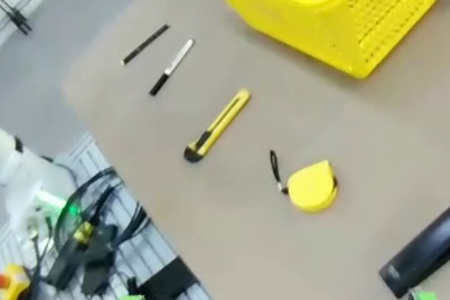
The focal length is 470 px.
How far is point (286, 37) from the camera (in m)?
0.73
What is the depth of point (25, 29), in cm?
355.5
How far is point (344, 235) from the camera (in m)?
0.56
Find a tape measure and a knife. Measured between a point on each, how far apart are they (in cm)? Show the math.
Tape measure: at (310, 186), depth ~ 58.7 cm
Knife: at (216, 126), depth ~ 73.4 cm
Gap in the image plane ~ 15.8 cm
Depth gap = 73.4 - 58.7 = 14.7 cm
Straight-line distance = sqrt(gap in the image plane**2 + depth gap**2) = sqrt(15.8**2 + 14.7**2) = 21.6 cm
